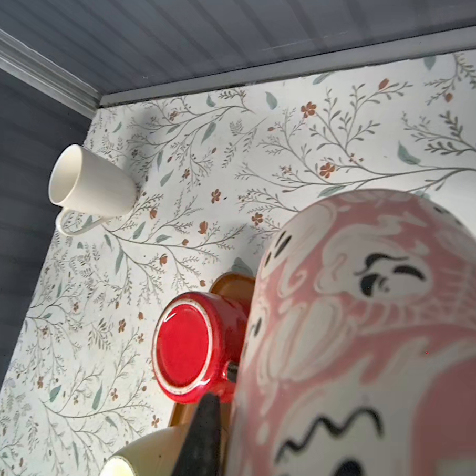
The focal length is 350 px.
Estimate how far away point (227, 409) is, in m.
0.28
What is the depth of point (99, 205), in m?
0.50
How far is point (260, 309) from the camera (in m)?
0.09
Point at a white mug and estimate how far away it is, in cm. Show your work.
Pixel: (93, 187)
Endpoints: (51, 201), (120, 168)
Size in pixels = √((120 - 51)² + (201 - 168)²) = 76 px
Actual size ≈ 10.1 cm
Distance from the camera = focal length × actual size / size in pixels = 350 × 10.1 / 76 = 46.5 cm
